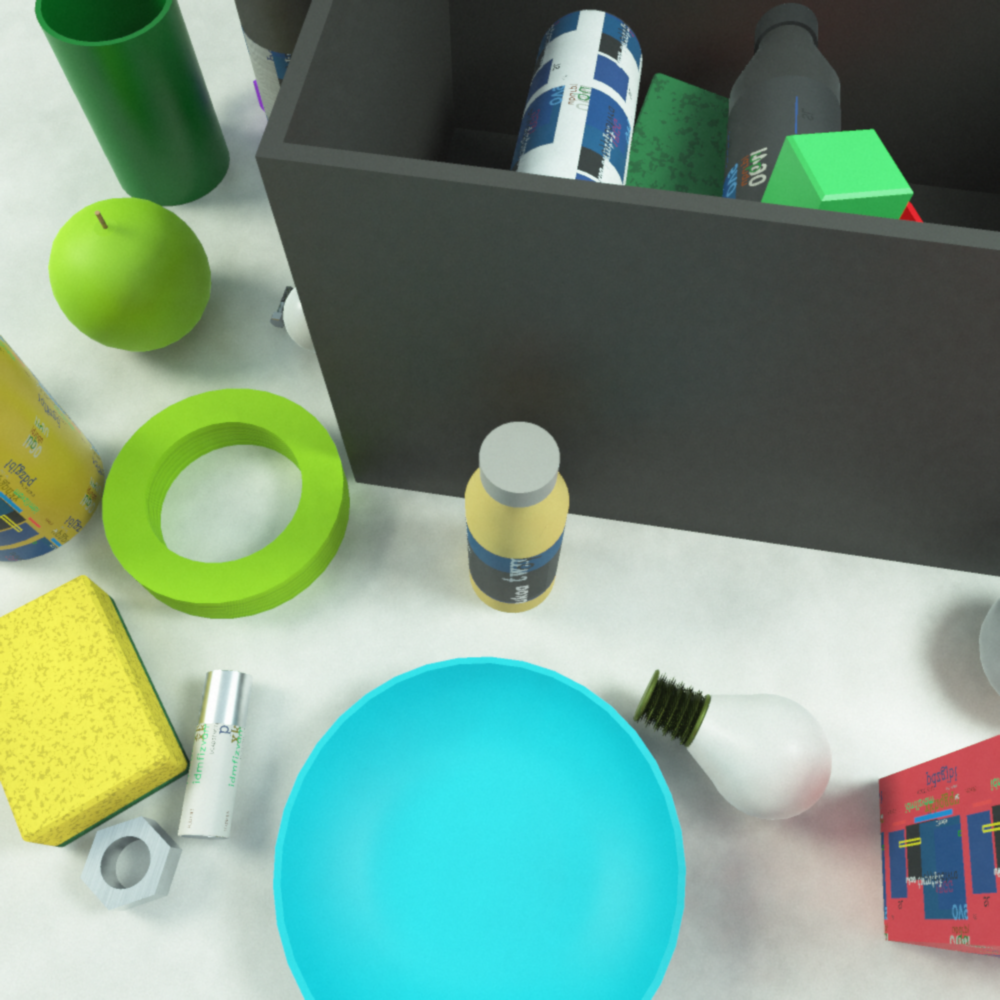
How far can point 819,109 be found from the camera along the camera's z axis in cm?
39.2

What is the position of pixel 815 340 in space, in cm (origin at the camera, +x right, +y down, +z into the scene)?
(10.7, -5.4, 30.4)

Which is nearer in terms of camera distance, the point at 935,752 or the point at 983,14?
the point at 935,752

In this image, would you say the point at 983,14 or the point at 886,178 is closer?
the point at 886,178

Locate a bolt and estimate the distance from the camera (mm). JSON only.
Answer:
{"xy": [278, 315], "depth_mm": 502}

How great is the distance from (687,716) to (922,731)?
4.78 inches

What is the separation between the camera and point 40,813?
14.37 inches

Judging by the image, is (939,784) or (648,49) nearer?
(939,784)

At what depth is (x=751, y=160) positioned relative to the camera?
38.6 centimetres

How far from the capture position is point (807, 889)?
0.39m

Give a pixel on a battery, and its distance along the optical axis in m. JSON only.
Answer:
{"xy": [216, 756], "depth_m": 0.388}

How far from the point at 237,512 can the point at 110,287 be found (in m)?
0.12

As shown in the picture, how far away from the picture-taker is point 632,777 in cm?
38.5

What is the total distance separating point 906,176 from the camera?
549 millimetres

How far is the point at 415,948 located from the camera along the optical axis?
1.220 ft

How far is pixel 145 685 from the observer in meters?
0.40

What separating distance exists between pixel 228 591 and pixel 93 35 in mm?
328

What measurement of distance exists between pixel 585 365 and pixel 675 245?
7.3cm

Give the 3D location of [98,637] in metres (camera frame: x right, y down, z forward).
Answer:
(-0.177, 0.061, 0.396)
